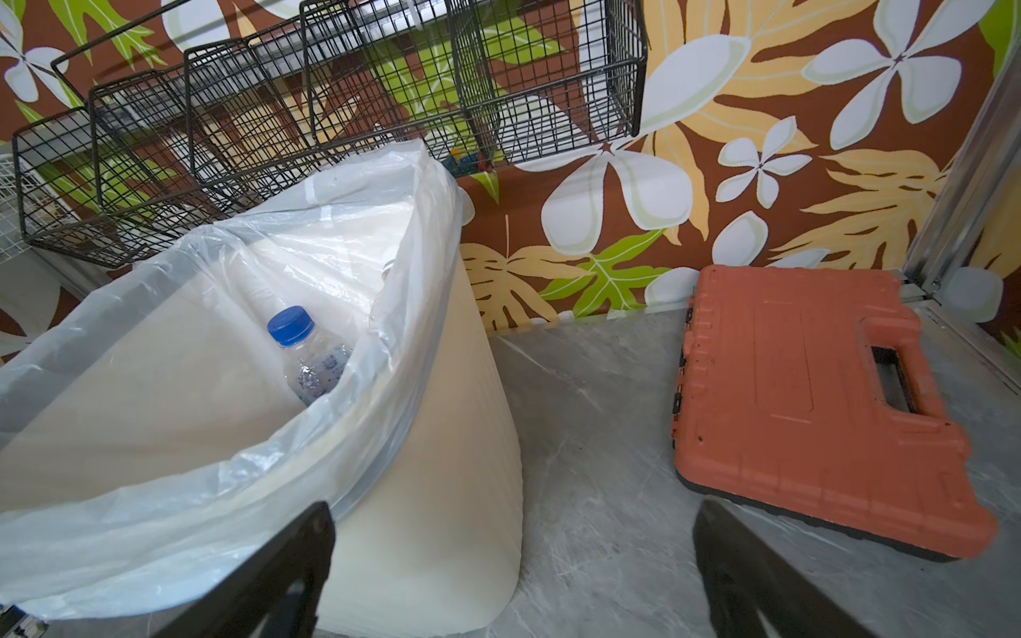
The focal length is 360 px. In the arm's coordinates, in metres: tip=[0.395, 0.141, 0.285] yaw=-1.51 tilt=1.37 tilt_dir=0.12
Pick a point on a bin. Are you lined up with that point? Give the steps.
Bin: at (442, 442)
Going straight down, the gripper lands: below the picture
Error right in the picture ≈ -0.053 m
Error up in the picture ≈ 0.066 m
Picture right, in the arm's axes = (cos(yaw), sin(yaw)) = (cos(-1.51), sin(-1.51)) = (0.061, -0.998)
Picture up, in the arm's axes = (-sin(yaw), cos(yaw)) = (0.998, 0.061)
Move = error right · picture right + error up · picture up = -0.053 · (0.061, -0.998) + 0.066 · (0.998, 0.061) = (0.063, 0.057) m
New position = tip + move = (0.395, 0.141) + (0.063, 0.057) = (0.458, 0.198) m
Length of the move = √(0.063² + 0.057²) = 0.085 m
Lined up (within 0.02 m)? 0.085 ≥ 0.02, so no
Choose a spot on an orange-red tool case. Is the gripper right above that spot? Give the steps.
Orange-red tool case: at (801, 408)
Going straight down, the gripper lands: below the picture
Error right in the picture ≈ 0.200 m
Error up in the picture ≈ 0.157 m
Picture right, in the arm's axes = (cos(yaw), sin(yaw)) = (cos(-1.51), sin(-1.51)) = (0.061, -0.998)
Picture up, in the arm's axes = (-sin(yaw), cos(yaw)) = (0.998, 0.061)
Move = error right · picture right + error up · picture up = 0.200 · (0.061, -0.998) + 0.157 · (0.998, 0.061) = (0.169, -0.190) m
New position = tip + move = (0.395, 0.141) + (0.169, -0.190) = (0.564, -0.049) m
Length of the move = √(0.169² + (-0.190)²) = 0.254 m
Lined up (within 0.02 m)? 0.254 ≥ 0.02, so no
